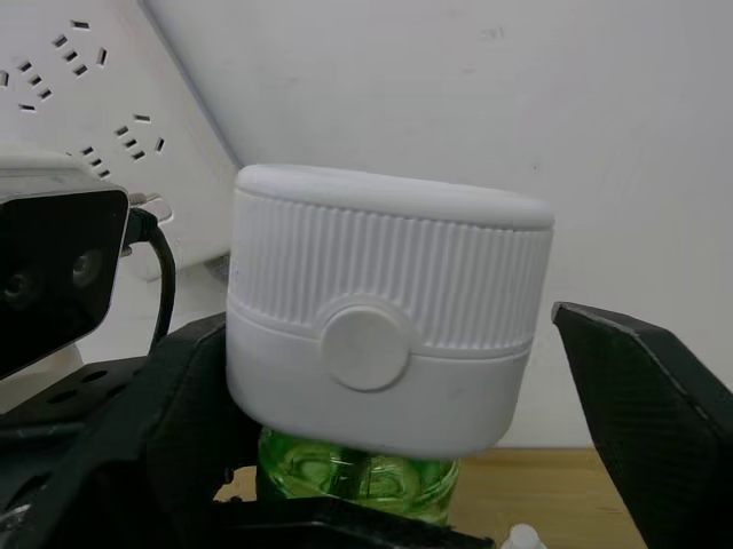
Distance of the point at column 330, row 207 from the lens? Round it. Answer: That's 7 centimetres.
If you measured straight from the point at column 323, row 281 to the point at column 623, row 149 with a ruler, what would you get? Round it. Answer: My estimate is 21 centimetres.
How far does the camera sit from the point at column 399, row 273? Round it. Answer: Estimated at 7 centimetres.
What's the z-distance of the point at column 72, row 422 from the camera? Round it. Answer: Maybe 9 centimetres.
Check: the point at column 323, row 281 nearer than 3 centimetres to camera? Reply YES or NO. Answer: NO
